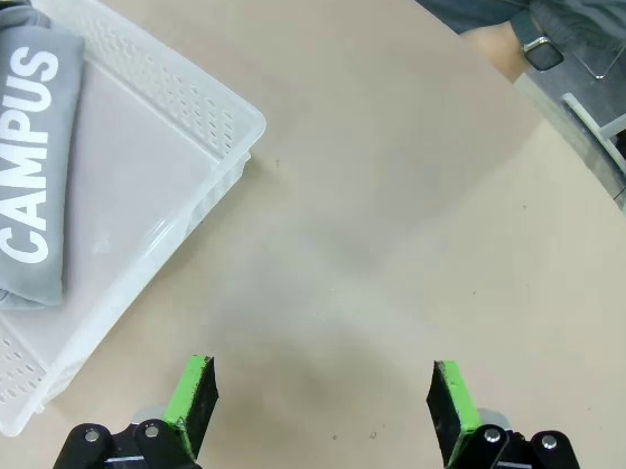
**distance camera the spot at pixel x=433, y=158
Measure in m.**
0.267 m

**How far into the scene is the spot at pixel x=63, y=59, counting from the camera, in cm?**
21.7 cm

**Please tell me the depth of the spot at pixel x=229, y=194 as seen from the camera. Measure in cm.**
25.7 cm

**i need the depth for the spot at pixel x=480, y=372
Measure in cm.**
24.1 cm

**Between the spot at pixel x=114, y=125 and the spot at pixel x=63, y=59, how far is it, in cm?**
6.1 cm

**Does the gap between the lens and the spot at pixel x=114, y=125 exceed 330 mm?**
nope

